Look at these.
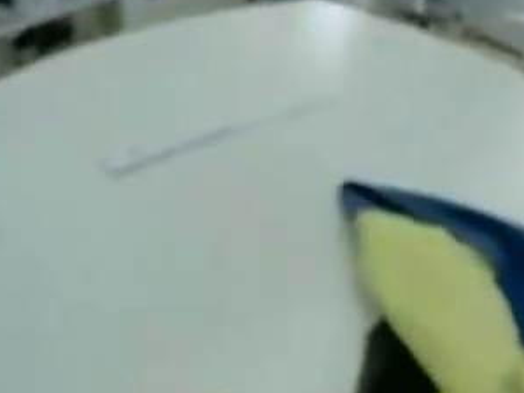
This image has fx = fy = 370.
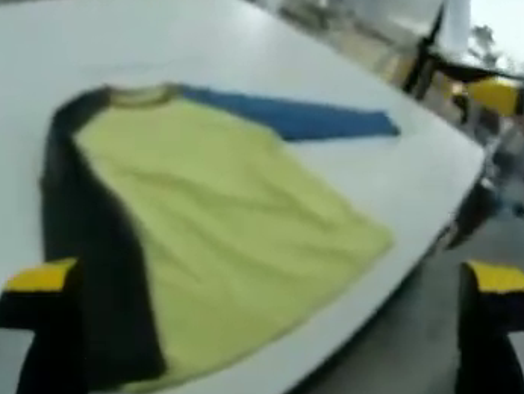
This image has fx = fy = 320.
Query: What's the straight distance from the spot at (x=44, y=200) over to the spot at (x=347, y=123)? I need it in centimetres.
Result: Around 52.5 cm.
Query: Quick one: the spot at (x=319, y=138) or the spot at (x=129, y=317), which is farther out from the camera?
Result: The spot at (x=319, y=138).
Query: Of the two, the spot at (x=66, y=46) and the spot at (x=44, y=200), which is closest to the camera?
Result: The spot at (x=44, y=200).
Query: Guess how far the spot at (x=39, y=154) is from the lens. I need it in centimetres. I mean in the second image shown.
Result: Around 34.6 cm.
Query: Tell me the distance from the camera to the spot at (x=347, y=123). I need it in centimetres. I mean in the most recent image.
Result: Around 59.6 cm.
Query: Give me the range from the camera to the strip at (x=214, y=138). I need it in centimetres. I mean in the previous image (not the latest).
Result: Around 35.7 cm.
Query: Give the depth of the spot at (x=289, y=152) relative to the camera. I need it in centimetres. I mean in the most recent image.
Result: Around 48.3 cm.
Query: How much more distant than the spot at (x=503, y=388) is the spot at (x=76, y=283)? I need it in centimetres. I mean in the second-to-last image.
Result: Around 10.8 cm.
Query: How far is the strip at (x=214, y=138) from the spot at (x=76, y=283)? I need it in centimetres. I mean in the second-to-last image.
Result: Around 19.1 cm.
